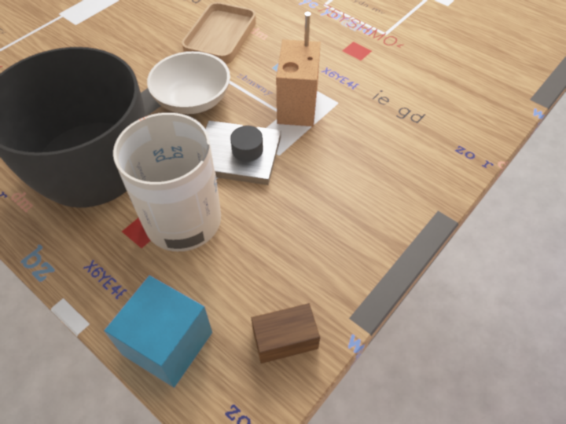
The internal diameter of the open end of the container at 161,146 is 3 inches.
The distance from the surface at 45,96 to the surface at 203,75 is 7 inches.
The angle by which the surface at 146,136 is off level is 90°.
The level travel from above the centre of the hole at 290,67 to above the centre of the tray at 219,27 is 7 inches.
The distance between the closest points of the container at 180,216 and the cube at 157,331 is 2 inches.
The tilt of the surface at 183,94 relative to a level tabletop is 0°.
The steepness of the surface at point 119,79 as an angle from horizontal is 87°.
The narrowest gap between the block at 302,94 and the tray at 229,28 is 3 inches.
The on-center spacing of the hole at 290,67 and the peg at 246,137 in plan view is 3 inches.
